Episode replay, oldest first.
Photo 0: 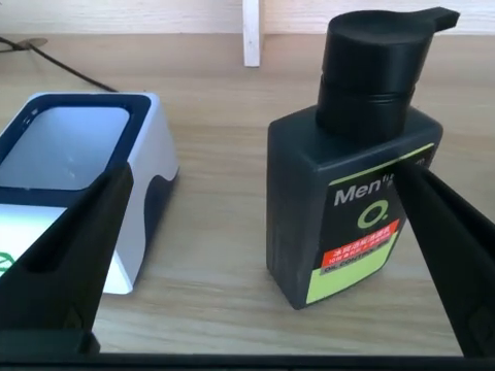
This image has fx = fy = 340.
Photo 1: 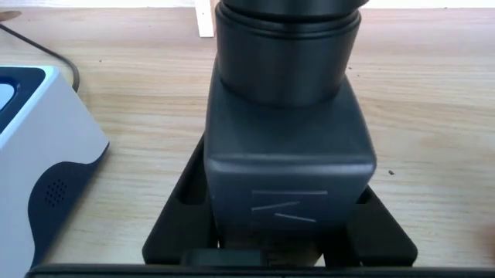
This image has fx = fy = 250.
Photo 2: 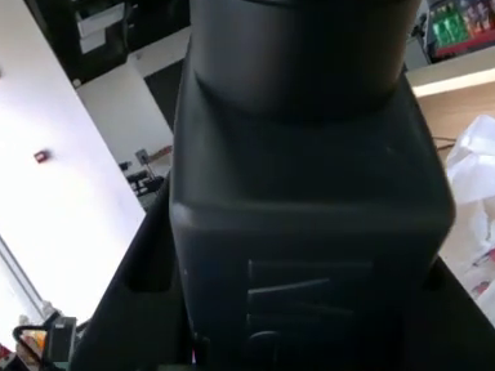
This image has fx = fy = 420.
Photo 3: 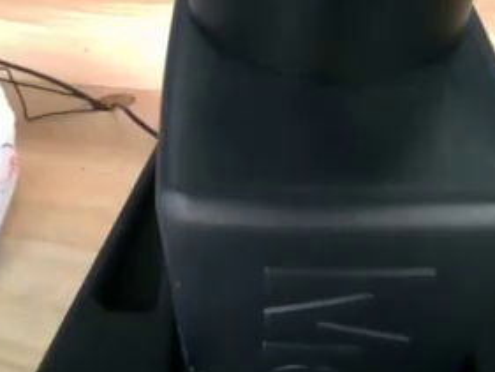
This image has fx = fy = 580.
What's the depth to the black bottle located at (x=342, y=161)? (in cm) 5.7 cm
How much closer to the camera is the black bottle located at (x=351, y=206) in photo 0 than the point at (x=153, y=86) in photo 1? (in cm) 9.7 cm
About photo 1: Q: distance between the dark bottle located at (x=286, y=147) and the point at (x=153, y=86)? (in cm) 20.0 cm
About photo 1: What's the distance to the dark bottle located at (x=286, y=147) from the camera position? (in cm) 5.7 cm
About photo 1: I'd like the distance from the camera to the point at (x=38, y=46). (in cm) 29.1 cm
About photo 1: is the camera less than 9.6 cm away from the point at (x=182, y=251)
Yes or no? Yes
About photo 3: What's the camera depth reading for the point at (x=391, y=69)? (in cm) 6.2 cm
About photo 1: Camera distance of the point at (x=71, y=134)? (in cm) 14.4 cm
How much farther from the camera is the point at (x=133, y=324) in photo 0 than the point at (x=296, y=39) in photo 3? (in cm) 11.1 cm
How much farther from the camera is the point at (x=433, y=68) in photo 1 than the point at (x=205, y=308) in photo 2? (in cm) 16.3 cm
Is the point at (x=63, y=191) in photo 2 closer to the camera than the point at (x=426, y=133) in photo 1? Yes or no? No
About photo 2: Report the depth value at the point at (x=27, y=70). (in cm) 297.8 cm
